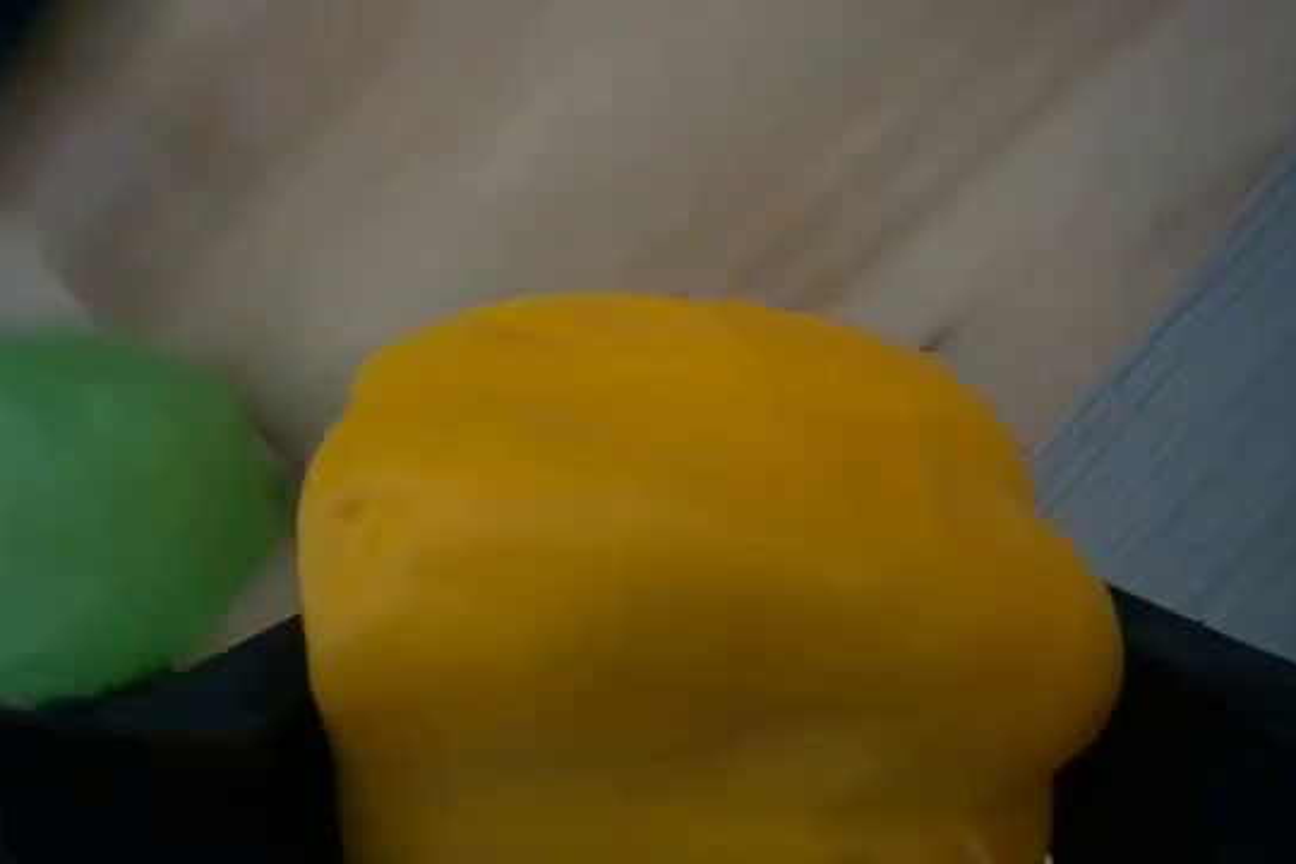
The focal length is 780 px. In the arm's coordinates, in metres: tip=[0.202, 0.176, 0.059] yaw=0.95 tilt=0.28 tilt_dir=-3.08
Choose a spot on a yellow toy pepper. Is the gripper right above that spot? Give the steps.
Yellow toy pepper: at (699, 577)
Going straight down, the gripper lands at: (728, 573)
Offset right in the image ≈ 0.002 m
Offset up in the image ≈ 0.013 m
Image right, in the arm's axes = (cos(yaw), sin(yaw)) = (cos(0.95), sin(0.95)) = (0.582, 0.813)
Image up, in the arm's axes = (-sin(yaw), cos(yaw)) = (-0.813, 0.582)
Move = offset right × image right + offset up × image up = 0.002 × (0.582, 0.813) + 0.013 × (-0.813, 0.582) = (-0.009, 0.009) m
New position = tip + move = (0.202, 0.176) + (-0.009, 0.009) = (0.193, 0.185) m
Distance to move = √((-0.009)² + 0.009²) = 0.013 m
Lined up (within 0.02 m)? 0.013 < 0.02, so yes
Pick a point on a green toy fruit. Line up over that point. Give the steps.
Green toy fruit: at (49, 519)
Going straight down, the gripper lands at: (728, 573)
Offset right in the image ≈ -0.137 m
Offset up in the image ≈ -0.003 m
Image right, in the arm's axes = (cos(yaw), sin(yaw)) = (cos(0.95), sin(0.95)) = (0.582, 0.813)
Image up, in the arm's axes = (-sin(yaw), cos(yaw)) = (-0.813, 0.582)
Move = offset right × image right + offset up × image up = -0.137 × (0.582, 0.813) + (-0.003) × (-0.813, 0.582) = (-0.077, -0.113) m
New position = tip + move = (0.202, 0.176) + (-0.077, -0.113) = (0.125, 0.063) m
Distance to move = √((-0.077)² + (-0.113)²) = 0.137 m
Already lined up (within 0.02 m)? 0.137 ≥ 0.02, so no
